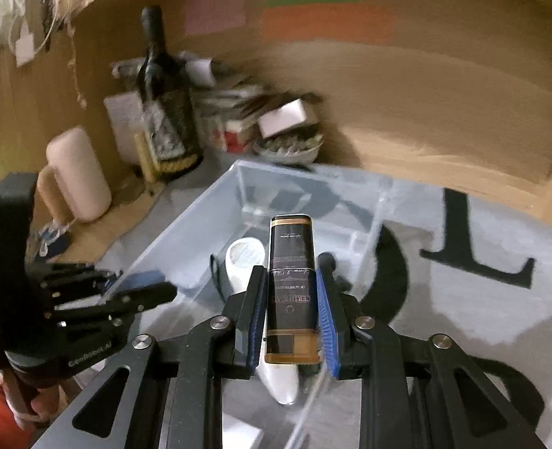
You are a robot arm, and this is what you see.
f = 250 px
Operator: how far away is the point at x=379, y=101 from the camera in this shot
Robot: 336mm.
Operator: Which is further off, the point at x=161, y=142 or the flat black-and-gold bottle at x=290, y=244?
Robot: The point at x=161, y=142.
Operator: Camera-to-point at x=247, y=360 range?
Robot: 69mm.
